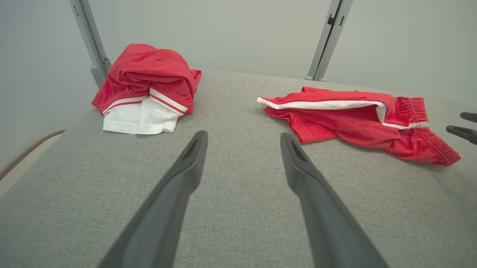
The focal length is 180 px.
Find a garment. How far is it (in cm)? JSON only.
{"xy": [376, 120], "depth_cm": 28.0}
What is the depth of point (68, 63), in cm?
62.2
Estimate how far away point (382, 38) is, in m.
0.731
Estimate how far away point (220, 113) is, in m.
0.341
